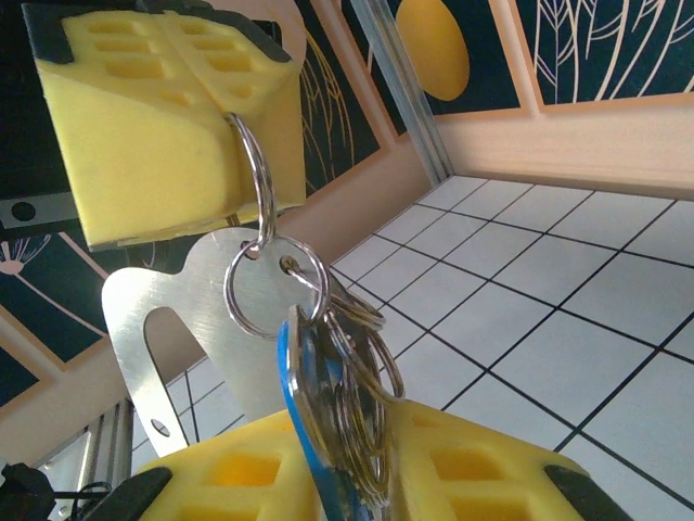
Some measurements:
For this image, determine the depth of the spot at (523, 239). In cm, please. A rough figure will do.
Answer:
56 cm
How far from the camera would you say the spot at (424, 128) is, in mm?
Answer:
816 mm
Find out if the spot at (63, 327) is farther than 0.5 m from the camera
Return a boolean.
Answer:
True
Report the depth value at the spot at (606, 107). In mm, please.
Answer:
509 mm
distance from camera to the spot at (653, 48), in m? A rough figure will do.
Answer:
0.43 m
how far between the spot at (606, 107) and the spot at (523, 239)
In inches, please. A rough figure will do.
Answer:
7 in
